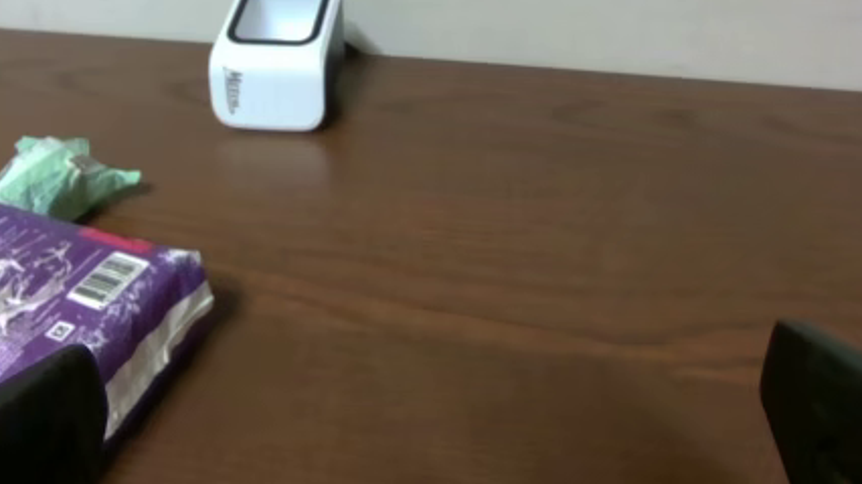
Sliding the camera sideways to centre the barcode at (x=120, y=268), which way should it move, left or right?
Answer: Left
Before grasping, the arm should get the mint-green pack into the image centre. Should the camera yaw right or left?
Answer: Left
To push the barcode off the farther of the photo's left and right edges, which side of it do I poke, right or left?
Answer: Left
